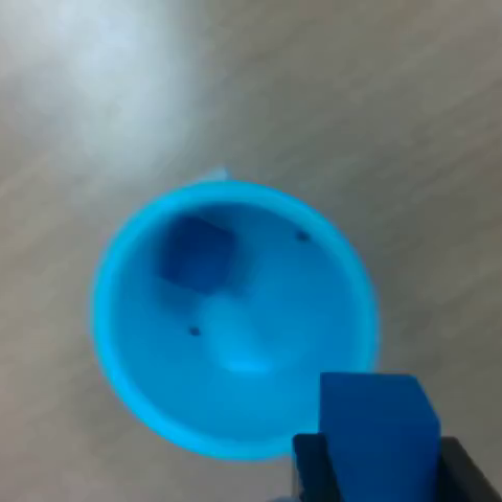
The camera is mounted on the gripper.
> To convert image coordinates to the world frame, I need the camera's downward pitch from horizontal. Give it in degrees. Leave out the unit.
80
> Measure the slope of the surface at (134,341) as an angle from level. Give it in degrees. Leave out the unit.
86
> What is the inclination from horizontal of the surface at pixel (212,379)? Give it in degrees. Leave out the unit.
87
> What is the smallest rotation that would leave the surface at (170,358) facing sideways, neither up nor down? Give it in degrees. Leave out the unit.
6
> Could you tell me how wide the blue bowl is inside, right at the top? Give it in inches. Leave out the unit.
3.6
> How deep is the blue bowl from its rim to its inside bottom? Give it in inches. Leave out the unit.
2.8
